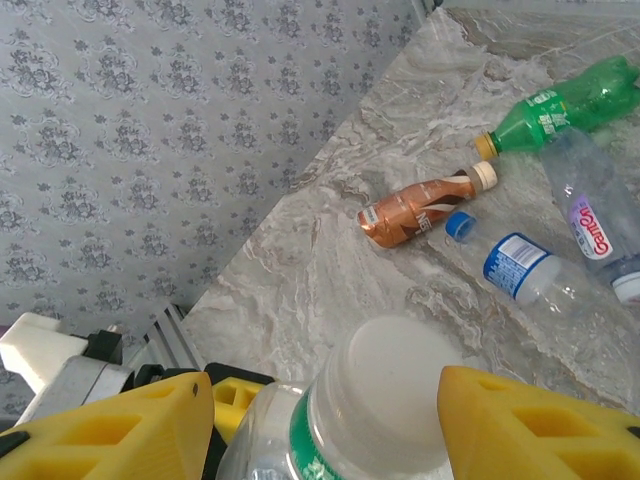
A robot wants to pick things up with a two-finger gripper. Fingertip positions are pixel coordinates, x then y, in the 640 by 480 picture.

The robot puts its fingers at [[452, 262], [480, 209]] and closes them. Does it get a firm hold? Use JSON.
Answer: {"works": true}

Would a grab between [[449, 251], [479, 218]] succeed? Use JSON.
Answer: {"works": true}

